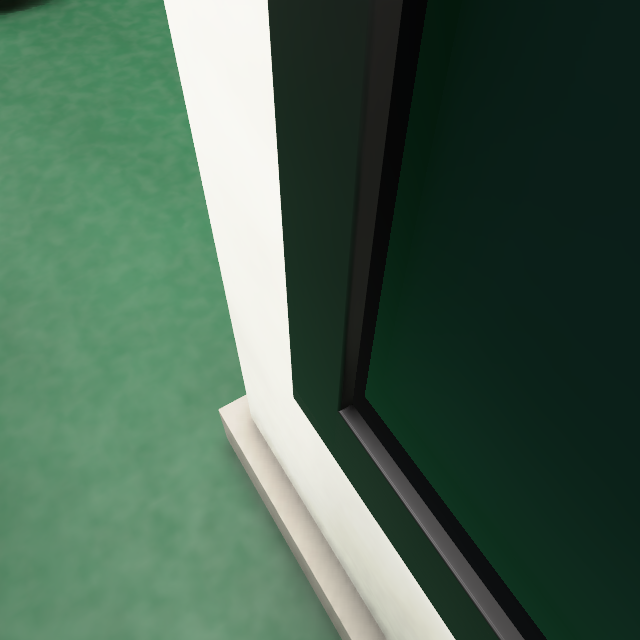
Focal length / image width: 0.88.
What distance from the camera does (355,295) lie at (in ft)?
0.82

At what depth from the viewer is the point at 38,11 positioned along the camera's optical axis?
1884 mm

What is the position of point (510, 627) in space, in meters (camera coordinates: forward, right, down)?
(0.279, 0.093, 0.151)

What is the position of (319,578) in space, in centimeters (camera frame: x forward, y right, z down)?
(79.0, -0.1, 35.9)

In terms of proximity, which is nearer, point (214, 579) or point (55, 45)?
point (214, 579)

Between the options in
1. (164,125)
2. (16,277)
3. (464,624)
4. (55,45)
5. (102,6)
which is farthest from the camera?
(102,6)

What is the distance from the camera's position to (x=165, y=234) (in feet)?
4.33

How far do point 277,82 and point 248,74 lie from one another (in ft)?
0.38

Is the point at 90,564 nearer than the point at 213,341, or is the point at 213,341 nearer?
the point at 90,564

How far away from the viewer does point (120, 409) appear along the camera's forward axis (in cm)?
106.5

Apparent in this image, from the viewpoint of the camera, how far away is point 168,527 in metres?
0.94

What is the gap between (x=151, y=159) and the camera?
4.816ft

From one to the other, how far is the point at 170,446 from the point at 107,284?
1.368 feet

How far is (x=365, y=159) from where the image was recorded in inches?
7.43

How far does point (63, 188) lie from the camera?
1404 mm

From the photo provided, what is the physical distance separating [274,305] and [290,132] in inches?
10.76

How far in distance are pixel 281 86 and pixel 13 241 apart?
4.237ft

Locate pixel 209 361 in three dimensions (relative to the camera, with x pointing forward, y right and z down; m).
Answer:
(1.126, -0.219, 0.082)

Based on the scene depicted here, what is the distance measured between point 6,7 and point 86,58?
45.0 centimetres

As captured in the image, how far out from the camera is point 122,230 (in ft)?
4.35

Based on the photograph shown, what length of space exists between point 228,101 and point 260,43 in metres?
0.08

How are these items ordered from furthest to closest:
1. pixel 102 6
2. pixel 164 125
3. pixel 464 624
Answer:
pixel 102 6 > pixel 164 125 > pixel 464 624

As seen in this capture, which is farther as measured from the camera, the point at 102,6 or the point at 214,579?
the point at 102,6
